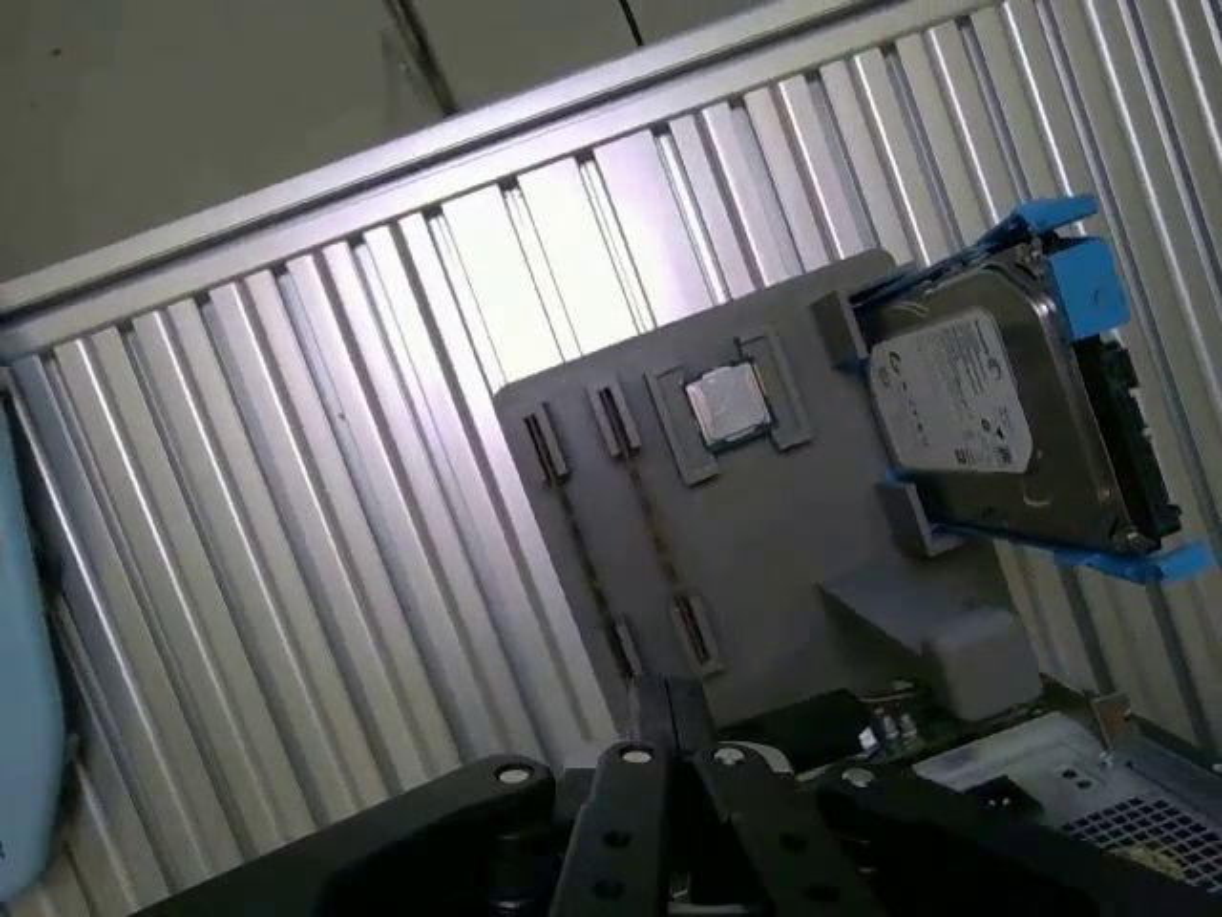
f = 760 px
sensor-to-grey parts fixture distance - 36.7 centimeters
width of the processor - 3.4 centimeters
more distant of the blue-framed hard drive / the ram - the ram
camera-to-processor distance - 35.1 centimeters
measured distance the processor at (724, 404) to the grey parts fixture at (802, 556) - 8.5 centimeters
